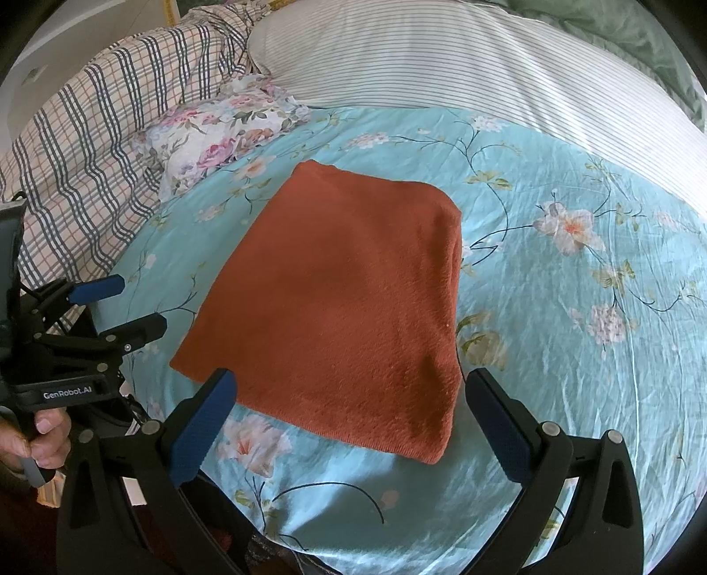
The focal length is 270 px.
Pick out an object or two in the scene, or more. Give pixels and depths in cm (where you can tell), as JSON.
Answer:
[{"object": "rust-orange garment", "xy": [349, 305], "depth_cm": 20.7}, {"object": "turquoise floral sheet", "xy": [575, 354], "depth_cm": 16.1}, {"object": "striped pillow", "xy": [420, 58]}]

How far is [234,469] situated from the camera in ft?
0.564

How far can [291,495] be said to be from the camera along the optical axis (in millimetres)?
156

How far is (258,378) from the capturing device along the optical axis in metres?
0.186

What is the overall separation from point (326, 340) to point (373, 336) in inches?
1.32

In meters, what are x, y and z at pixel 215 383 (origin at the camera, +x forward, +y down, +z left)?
(0.091, 0.035, 0.051)

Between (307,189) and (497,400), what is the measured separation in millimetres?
308

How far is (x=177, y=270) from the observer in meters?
0.338

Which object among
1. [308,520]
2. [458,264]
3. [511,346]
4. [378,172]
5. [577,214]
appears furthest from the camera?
[378,172]

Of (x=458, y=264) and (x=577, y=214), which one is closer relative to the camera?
(x=458, y=264)

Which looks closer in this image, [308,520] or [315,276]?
[308,520]

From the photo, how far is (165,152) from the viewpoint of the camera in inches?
18.54

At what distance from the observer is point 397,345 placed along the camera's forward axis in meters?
0.186

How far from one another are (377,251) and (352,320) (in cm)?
7.4

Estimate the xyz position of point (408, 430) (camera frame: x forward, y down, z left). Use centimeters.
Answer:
(15.1, 8.6, -3.6)

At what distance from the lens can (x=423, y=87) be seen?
1.456 ft

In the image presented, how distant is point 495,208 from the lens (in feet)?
1.029

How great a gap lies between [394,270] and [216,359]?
0.167m
